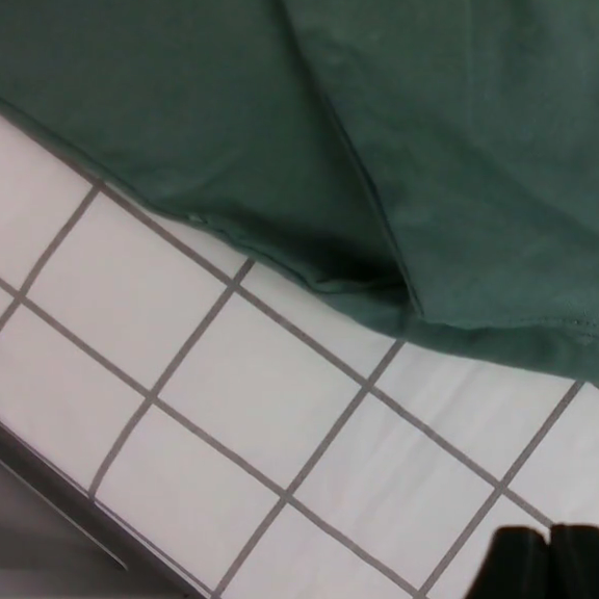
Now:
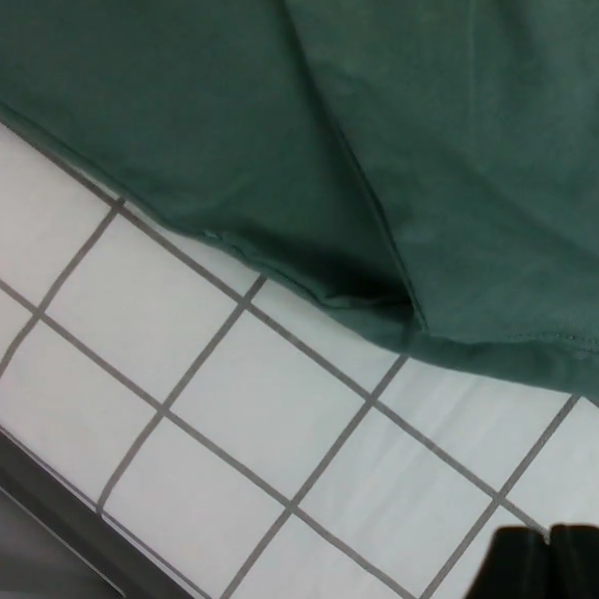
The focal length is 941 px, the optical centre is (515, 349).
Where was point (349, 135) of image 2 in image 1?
[339, 109]
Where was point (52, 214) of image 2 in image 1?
[29, 195]
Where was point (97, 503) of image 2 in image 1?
[88, 490]
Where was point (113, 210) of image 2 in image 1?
[95, 189]
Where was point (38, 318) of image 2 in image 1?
[20, 302]
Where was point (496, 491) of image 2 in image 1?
[498, 480]
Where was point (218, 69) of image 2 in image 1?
[200, 37]
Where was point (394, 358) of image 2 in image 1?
[390, 343]
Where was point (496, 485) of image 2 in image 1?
[498, 473]
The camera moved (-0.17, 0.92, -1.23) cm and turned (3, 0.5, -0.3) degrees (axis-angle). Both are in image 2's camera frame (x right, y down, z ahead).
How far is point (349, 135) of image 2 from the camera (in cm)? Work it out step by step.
In image 1: (339, 109)
Lens distortion: small
Corrected for the turn = (339, 109) rotated by (-3, -0.5, 0.3) degrees = (334, 160)
Disparity in y = 160 - 135 = 25 px
Pixels from centre = 160 - 349 = -189 px
Depth = (focal length * move down - pixels from centre * move ahead) / disparity = (941 * 0.92 - (-189) * (-1.23)) / 25 = (865.72 - 232.47) / 25 = 633.25 / 25 = 25.3 cm
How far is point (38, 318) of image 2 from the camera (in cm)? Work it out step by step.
In image 1: (20, 302)
Lens distortion: small
Corrected for the turn = (20, 302) rotated by (-3, -0.5, 0.3) degrees = (10, 349)
Disparity in y = 349 - 318 = 31 px
Pixels from centre = 349 - 349 = 0 px
Depth = (focal length * move down - pixels from centre * move ahead) / disparity = (941 * 0.92 - 0 * (-1.23)) / 31 = (865.72 - 0) / 31 = 865.72 / 31 = 27.9 cm
